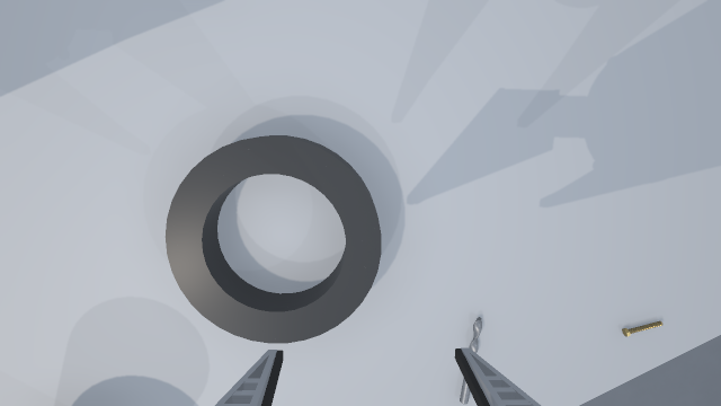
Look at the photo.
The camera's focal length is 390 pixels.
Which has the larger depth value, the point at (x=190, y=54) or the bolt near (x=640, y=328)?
The bolt near (x=640, y=328) sits farther back.
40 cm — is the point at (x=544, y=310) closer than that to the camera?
Yes.
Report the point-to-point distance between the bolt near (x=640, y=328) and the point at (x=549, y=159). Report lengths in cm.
approx 12.3 cm
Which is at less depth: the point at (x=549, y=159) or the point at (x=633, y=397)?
Going with the point at (x=549, y=159).
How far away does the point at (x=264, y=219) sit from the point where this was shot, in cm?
22.8 cm, roughly.
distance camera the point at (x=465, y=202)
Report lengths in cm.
I'd say 22.8 cm.
